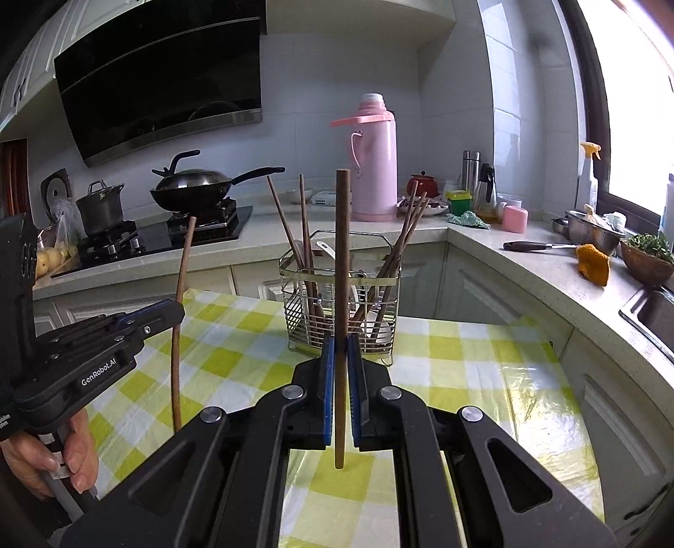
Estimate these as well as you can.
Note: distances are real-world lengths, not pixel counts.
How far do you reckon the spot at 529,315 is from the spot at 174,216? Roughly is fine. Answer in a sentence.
Measured in 3D, the distance from the spot at 529,315 to the spot at 174,216 is 41 inches.
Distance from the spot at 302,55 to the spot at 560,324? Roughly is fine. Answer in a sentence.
In the real scene, the spot at 560,324 and the spot at 302,55 are separated by 52 inches, point to point.
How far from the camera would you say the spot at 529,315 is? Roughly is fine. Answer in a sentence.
The spot at 529,315 has a depth from the camera of 17 inches.
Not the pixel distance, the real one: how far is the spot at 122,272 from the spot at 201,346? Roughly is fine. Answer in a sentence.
Taking depth into account, the spot at 122,272 and the spot at 201,346 are 15 inches apart.
